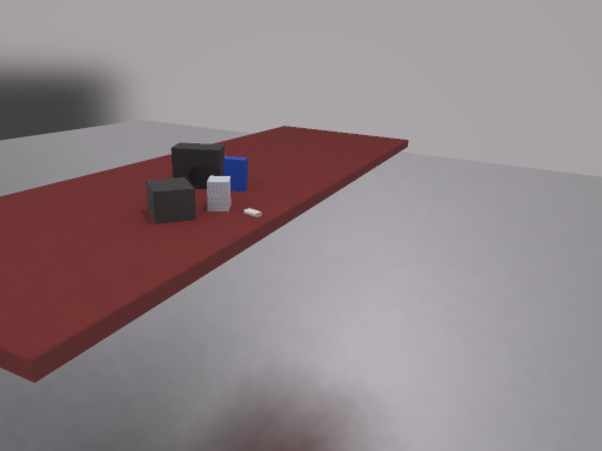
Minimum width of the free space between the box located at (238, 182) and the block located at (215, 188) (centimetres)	10
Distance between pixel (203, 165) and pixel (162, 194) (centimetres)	24
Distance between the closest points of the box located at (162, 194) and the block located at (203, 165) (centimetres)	14
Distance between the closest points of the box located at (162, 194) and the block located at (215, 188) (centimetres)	3
